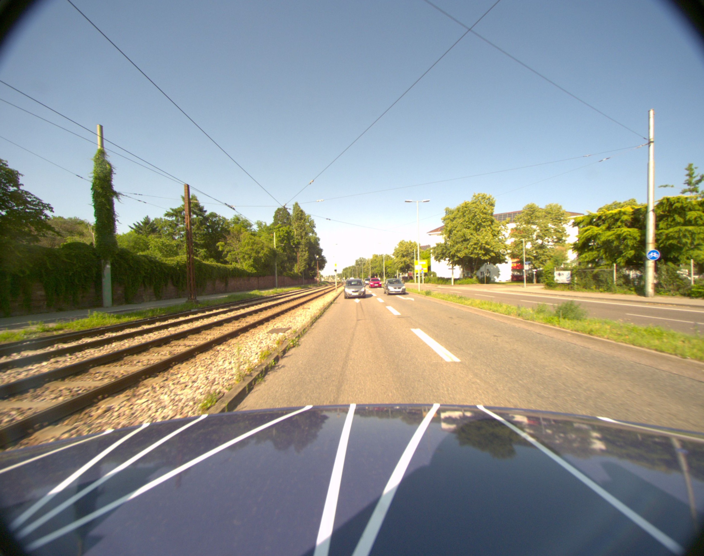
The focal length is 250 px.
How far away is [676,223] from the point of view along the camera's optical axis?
50.1ft

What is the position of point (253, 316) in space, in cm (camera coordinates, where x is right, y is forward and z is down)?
(-467, 1150, 168)

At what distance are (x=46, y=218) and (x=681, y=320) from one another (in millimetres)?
29815

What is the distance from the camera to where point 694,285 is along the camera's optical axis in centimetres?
1280

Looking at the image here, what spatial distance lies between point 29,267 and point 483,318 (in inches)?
754

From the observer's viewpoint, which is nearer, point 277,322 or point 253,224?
point 277,322

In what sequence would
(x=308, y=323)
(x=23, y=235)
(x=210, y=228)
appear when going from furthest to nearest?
(x=210, y=228)
(x=23, y=235)
(x=308, y=323)

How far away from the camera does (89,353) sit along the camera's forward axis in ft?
19.7

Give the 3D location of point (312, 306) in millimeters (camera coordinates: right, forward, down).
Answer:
(-2476, 15050, 1573)

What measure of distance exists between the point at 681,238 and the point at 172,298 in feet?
110

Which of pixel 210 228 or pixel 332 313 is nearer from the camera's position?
pixel 332 313

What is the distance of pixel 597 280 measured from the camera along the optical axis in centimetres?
1916

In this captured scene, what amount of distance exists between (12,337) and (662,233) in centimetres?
2910

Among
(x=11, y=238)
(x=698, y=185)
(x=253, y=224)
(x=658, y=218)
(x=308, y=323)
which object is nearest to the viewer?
(x=308, y=323)

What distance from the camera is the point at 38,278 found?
11.3 meters

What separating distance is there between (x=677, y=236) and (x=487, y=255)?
25.0 metres

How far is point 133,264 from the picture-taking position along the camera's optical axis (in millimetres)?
15926

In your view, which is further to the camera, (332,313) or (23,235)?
(23,235)

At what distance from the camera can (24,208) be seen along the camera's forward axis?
43.0ft

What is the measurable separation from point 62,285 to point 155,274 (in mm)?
5579

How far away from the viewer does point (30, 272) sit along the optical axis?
1092 cm

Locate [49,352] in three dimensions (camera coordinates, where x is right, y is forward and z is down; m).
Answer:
(-7.80, 6.34, 1.84)

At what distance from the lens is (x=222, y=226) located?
52.3 metres
